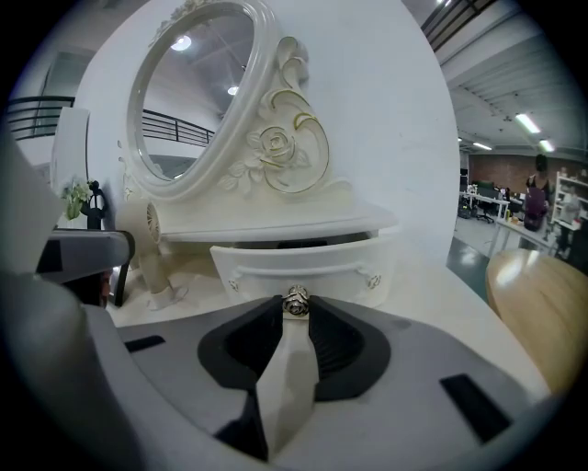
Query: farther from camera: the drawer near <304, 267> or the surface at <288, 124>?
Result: the surface at <288, 124>
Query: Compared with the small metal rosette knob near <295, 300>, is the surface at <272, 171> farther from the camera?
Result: yep
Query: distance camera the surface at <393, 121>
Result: about 0.186m
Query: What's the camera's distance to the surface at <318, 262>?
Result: about 0.106m
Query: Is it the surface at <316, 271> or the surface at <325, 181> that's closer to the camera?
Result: the surface at <316, 271>
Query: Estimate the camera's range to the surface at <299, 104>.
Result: about 0.175m
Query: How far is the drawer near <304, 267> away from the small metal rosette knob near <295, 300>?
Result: about 0.028m
